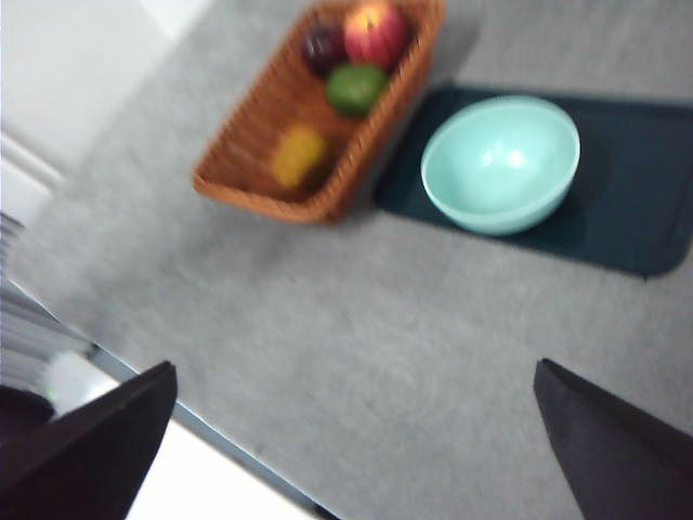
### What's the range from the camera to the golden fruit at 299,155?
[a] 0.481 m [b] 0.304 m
a

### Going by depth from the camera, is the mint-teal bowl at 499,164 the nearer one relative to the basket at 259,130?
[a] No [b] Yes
b

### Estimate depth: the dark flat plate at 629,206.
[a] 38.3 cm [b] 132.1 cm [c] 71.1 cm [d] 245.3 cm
a

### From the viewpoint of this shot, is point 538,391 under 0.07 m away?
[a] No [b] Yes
a

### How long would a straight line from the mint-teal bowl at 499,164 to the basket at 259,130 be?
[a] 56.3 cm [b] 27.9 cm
b

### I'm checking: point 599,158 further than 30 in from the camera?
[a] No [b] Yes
a

